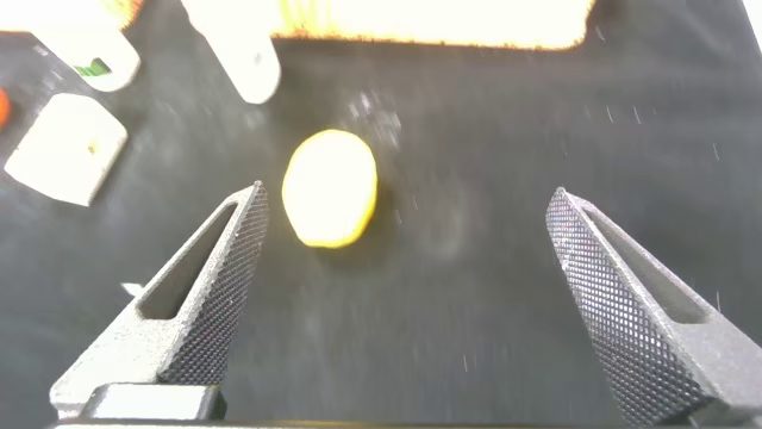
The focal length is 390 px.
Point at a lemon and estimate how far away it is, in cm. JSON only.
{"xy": [329, 191], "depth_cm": 26.8}
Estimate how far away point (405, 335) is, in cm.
26.6
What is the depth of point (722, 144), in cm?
29.5
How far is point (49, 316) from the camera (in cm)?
29.9
